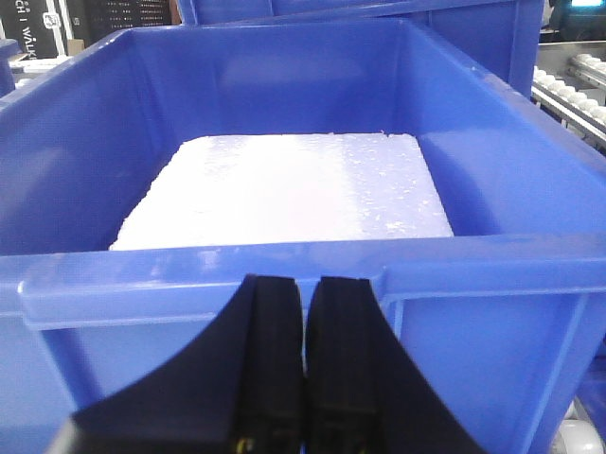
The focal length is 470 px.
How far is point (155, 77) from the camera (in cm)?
59.4
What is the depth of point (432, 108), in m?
0.438
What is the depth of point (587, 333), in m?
0.188
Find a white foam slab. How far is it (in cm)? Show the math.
Location: (285, 189)
Opposite edges: (145, 194), (433, 182)
Size in the image = √((433 − 145)² + (194 − 182)²) = 288 px
Physical size ≈ 24.2 cm
Distance = focal length × physical size / size in the image = 470 × 24.2 / 288 = 39.5 cm
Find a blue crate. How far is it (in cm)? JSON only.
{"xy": [285, 85], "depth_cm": 58.8}
